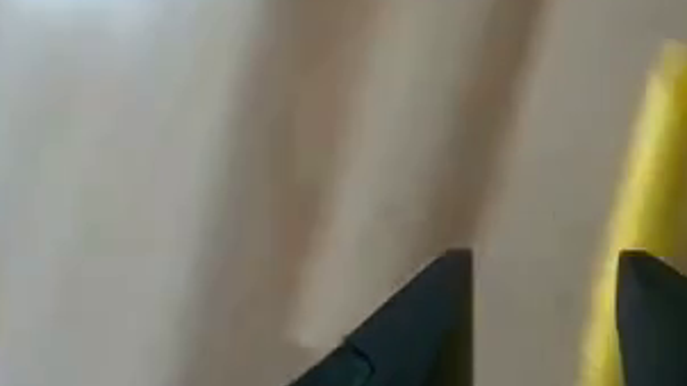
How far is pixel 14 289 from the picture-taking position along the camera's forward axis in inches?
10.22

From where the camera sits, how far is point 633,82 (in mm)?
166

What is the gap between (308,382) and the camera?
69 mm

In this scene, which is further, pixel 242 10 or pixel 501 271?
pixel 242 10

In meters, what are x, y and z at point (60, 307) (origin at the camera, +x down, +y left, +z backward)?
(0.035, 0.085, -0.249)

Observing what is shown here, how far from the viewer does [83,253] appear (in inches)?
9.72

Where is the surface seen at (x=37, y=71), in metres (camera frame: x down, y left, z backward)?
(-0.041, 0.099, -0.266)

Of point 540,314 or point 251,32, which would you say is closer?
point 540,314

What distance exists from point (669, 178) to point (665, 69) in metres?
0.026

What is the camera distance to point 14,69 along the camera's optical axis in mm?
271

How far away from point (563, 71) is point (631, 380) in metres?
0.102

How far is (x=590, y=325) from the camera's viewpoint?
0.167m

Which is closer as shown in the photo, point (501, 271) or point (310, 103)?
point (501, 271)

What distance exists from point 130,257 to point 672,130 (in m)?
0.162

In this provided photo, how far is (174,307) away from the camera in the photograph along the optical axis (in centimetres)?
22.8

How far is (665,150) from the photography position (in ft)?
0.513

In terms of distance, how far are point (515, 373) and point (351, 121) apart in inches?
3.14

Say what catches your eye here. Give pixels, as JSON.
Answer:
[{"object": "yellow pen", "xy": [640, 239]}]
